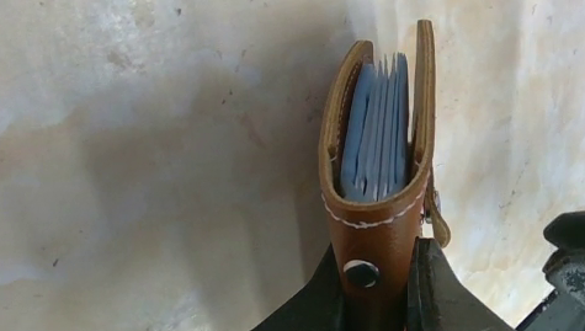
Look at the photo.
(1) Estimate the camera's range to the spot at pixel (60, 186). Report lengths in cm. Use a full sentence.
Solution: The spot at pixel (60, 186) appears at a camera distance of 11.6 centimetres.
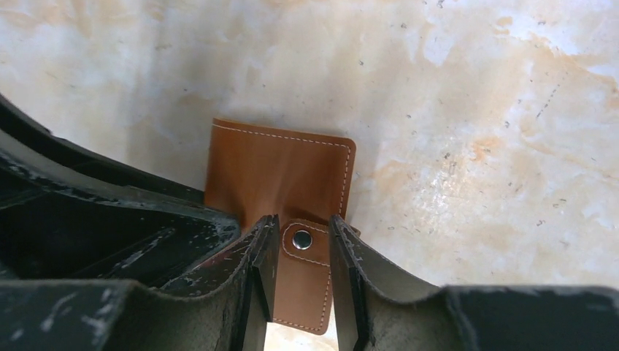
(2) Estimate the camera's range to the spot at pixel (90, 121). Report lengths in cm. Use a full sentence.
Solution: The spot at pixel (90, 121) appears at a camera distance of 18.4 centimetres.
